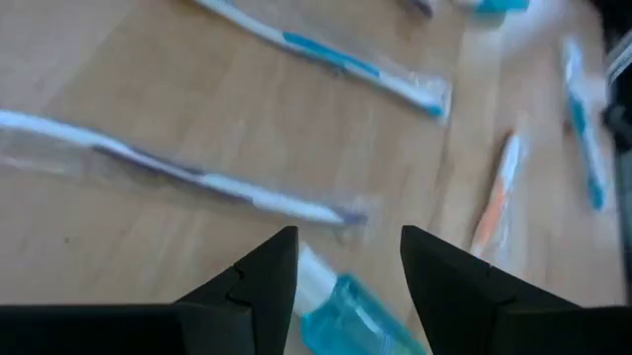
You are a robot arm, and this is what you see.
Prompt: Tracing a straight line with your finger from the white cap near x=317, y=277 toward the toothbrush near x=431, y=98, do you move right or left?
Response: right

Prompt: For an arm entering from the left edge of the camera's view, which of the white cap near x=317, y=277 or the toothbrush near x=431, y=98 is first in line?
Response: the white cap

